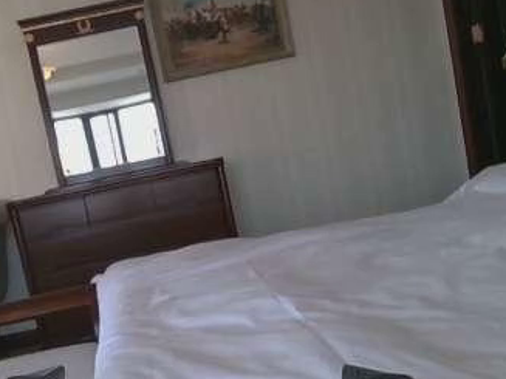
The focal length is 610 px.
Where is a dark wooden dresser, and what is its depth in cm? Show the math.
Pixel: (73, 231)
Endpoints: (18, 247), (230, 202)
Span in the image = √((230 - 18)² + (247 - 202)²) = 217 px
Actual span ≈ 113.7 cm
Depth = focal length × actual span / span in the image = 610 × 113.7 / 217 = 319.6 cm
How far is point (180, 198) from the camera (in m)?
3.223
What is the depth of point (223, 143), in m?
3.696
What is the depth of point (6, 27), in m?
3.565
